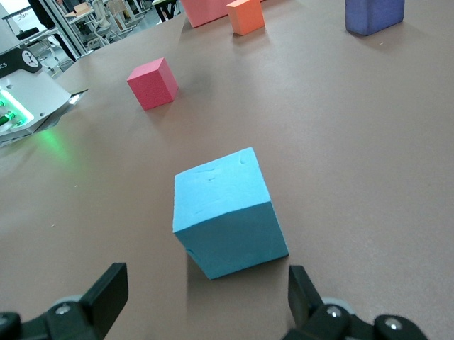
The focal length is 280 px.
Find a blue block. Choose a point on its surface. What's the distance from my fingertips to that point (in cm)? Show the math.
Where the fingertips would meet: at (210, 270), depth ≈ 16.4 cm
Blue block: at (225, 224), depth ≈ 16.8 cm
Ahead = object depth - fingertip depth = 16.8 - 16.4 = 0.4 cm
Right of the fingertips ≈ 0.9 cm
Down from the fingertips ≈ -2.7 cm
Distance = sqrt(ahead^2 + right^2 + down^2) = sqrt(0.4^2 + 0.9^2 + (-2.7)^2) = 2.9 cm
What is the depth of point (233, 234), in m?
0.175
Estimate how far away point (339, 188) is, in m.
0.225
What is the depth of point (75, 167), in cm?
41.4
